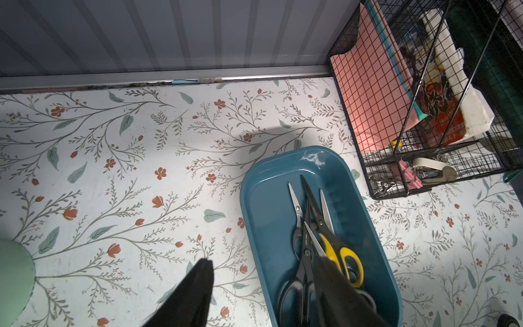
Looking down the gripper's axis, the fingertips are behind the yellow-and-black plastic-handled scissors at (336,251) by 12.3 cm.
Measured left/right from the fingertips, the yellow-and-black plastic-handled scissors at (336,251) sits 11.1 cm right.
